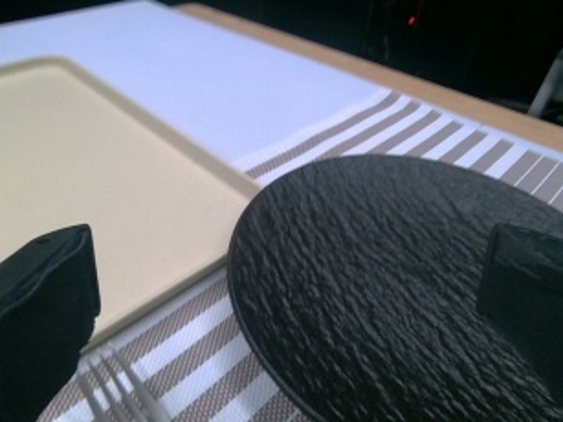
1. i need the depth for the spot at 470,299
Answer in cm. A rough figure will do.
Somewhere near 22cm.
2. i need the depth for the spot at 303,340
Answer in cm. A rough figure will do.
Somewhere near 18cm.
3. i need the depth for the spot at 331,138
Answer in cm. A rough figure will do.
Somewhere near 36cm.
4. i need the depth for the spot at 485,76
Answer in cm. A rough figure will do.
Somewhere near 161cm.
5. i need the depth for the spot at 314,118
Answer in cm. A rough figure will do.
Somewhere near 38cm.
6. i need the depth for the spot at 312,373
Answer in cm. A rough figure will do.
Somewhere near 17cm.
